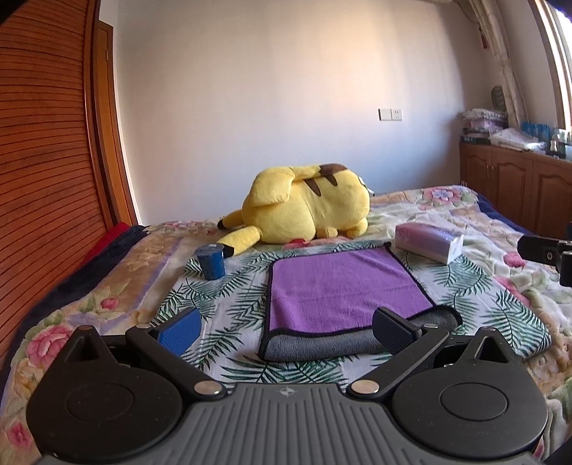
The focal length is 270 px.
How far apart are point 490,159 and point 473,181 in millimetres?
263

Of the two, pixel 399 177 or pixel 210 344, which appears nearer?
pixel 210 344

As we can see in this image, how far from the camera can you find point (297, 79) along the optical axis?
4.848ft

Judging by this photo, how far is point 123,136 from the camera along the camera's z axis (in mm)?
1568

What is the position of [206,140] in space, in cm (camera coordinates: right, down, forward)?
(-54.9, -71.8, 162.4)

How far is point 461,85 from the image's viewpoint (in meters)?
1.413

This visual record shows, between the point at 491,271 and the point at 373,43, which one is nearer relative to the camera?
the point at 491,271

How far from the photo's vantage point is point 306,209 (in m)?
0.751

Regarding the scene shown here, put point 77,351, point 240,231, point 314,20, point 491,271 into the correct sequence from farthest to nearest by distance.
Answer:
point 314,20, point 240,231, point 491,271, point 77,351

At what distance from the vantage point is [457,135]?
157.3cm

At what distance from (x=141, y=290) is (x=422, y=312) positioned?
1.913 feet

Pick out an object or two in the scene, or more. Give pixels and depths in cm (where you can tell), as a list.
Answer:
- small blue cup (211, 263): 55.7 cm
- yellow plush toy (307, 211): 75.2 cm
- wooden wardrobe (46, 161)
- tissue pack (427, 243): 53.9 cm
- purple towel (339, 289): 47.5 cm

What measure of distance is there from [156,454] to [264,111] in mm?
1787

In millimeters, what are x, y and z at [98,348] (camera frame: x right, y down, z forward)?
(-66, 34, 70)

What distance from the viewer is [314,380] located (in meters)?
0.294

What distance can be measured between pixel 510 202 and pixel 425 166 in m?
0.696

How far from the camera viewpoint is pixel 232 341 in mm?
367

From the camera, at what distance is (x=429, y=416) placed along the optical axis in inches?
1.79
